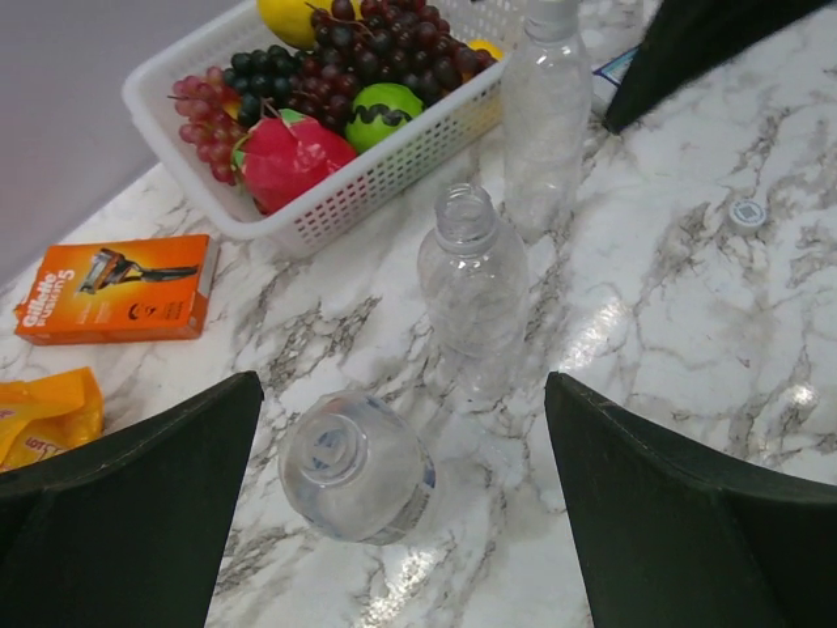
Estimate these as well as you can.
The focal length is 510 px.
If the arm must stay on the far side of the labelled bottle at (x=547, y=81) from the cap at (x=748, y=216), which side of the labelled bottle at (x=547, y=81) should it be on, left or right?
left
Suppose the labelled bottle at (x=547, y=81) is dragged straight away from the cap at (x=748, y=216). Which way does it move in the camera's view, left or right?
left
